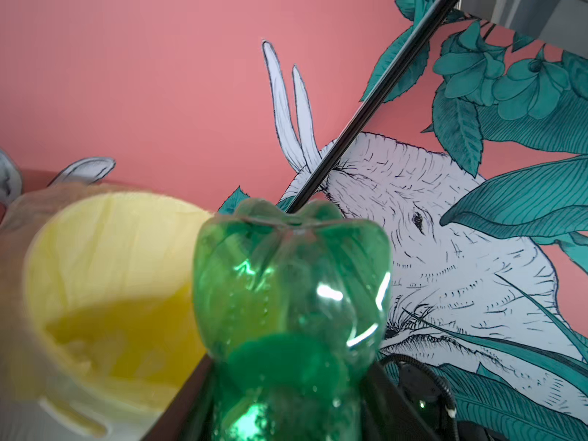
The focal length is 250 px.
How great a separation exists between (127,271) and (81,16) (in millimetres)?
286

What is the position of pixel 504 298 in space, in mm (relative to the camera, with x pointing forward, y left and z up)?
(617, -505, -175)

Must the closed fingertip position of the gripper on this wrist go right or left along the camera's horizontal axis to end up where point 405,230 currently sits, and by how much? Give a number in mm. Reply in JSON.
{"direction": "right", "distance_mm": 324}

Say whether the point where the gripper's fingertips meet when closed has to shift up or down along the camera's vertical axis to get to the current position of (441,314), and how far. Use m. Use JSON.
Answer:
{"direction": "down", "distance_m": 0.186}

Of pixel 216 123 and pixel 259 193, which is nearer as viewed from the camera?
pixel 216 123

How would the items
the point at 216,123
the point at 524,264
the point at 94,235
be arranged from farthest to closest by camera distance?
the point at 524,264 > the point at 216,123 > the point at 94,235

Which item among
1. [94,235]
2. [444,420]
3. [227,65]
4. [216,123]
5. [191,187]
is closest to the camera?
[94,235]

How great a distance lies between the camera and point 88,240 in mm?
286

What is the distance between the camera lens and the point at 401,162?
2.401 feet

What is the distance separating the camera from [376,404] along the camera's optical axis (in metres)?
0.073

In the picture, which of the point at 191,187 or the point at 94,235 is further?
the point at 191,187

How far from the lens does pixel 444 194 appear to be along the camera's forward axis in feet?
2.219

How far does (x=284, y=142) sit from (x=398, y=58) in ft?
1.290

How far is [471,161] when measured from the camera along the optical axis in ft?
2.111

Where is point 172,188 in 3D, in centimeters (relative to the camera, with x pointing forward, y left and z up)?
(49.4, 24.7, 6.1)

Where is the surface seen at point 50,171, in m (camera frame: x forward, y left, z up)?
(0.328, 0.336, 0.064)

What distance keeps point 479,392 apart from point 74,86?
98.6 centimetres

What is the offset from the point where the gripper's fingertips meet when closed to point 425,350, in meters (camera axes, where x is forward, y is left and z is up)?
(0.608, -0.364, -0.287)

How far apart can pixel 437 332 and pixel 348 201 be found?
1.377 feet

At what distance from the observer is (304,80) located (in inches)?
21.17

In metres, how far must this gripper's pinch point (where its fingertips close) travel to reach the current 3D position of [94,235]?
0.307

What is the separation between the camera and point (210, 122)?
451mm

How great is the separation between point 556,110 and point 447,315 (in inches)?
19.99

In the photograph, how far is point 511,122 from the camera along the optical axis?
0.601 metres

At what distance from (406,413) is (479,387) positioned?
803mm

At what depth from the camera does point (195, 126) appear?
1.432 feet

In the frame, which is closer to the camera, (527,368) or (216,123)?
(216,123)
